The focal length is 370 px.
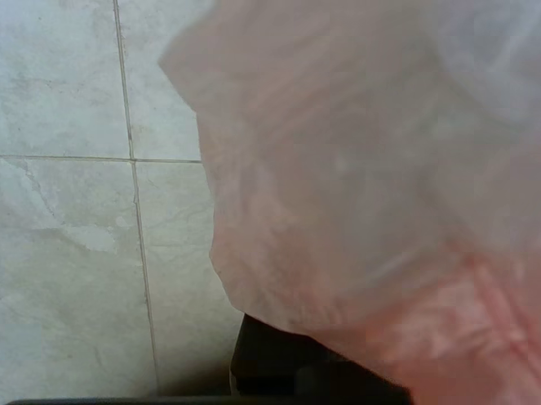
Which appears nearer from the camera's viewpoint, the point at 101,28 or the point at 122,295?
the point at 101,28

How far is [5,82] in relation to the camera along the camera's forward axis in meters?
0.301

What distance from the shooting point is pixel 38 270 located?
393 mm

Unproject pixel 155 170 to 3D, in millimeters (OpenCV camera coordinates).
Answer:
(-108, -30, 353)

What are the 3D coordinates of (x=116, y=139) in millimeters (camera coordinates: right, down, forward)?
(-136, -56, 335)

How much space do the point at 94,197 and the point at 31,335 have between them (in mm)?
207

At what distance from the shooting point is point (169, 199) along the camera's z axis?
370 millimetres

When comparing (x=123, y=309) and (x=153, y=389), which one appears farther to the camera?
(x=153, y=389)

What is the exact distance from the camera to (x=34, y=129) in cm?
32.1

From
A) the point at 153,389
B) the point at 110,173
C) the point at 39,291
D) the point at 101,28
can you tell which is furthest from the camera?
the point at 153,389

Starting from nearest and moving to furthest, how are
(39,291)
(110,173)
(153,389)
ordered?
(110,173), (39,291), (153,389)

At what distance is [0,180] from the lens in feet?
1.114

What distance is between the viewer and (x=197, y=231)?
393mm

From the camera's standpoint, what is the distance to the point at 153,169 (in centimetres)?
35.2

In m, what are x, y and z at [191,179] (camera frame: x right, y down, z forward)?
(-0.076, -0.022, 0.362)

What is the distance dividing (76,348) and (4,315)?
0.287 ft

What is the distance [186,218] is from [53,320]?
0.205 meters

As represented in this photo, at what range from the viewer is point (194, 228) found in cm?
39.1

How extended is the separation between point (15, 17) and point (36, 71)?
0.122ft

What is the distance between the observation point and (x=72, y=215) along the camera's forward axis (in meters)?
0.366

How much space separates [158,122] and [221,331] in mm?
280

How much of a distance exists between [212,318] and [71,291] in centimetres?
16.0

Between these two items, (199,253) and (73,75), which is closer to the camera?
(73,75)
